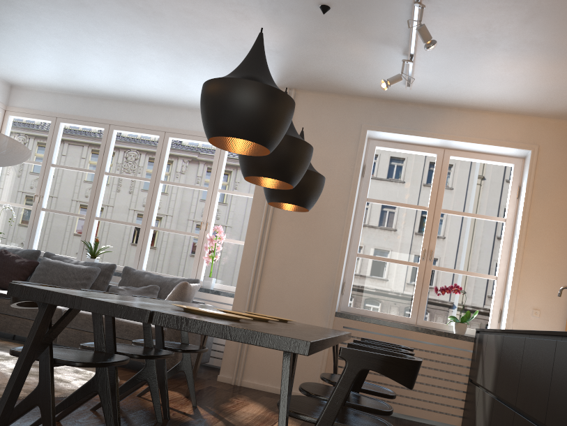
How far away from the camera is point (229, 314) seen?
9.04ft

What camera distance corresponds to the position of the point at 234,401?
180 inches

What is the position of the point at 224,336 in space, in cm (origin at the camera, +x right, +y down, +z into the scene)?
(-19, 40, 199)

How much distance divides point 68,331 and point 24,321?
1.40 feet

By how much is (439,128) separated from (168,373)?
322 cm

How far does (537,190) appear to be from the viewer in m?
5.38

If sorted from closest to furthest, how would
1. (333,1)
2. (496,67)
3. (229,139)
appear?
(229,139) < (333,1) < (496,67)

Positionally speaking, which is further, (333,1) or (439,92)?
(439,92)

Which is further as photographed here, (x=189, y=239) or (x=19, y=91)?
(x=189, y=239)

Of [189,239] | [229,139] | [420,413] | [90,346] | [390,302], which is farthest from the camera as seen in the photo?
[189,239]

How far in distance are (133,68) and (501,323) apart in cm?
419

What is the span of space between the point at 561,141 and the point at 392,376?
401 centimetres

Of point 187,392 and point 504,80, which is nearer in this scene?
point 187,392

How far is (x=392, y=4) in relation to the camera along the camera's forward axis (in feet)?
13.3

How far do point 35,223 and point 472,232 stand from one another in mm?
48761

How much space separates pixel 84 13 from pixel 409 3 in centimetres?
263

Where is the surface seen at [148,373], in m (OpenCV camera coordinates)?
(-0.77, 0.91, 3.45)

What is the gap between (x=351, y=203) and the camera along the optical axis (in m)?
5.61

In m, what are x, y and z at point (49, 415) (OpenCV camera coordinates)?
(-0.90, 0.78, 2.33)

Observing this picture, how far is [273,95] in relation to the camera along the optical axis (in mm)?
2537

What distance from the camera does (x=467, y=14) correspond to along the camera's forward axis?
4.00 metres

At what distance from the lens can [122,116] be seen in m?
7.19

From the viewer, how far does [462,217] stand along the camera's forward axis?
5497 centimetres
